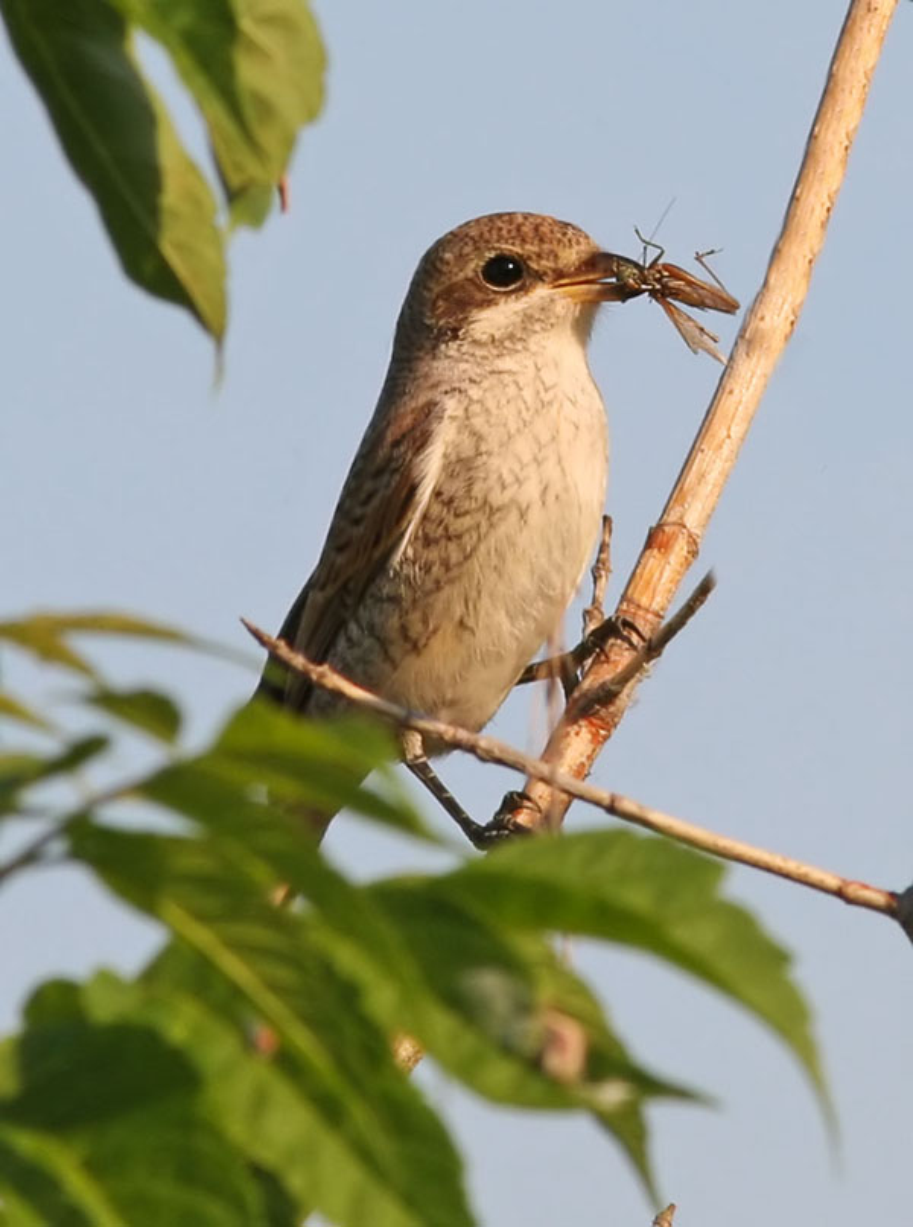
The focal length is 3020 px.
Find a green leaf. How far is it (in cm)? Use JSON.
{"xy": [647, 917], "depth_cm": 45.1}
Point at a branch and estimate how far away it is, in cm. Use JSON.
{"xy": [589, 792], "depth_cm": 58.1}
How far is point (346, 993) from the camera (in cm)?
46.0
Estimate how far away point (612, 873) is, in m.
0.455
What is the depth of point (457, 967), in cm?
45.5
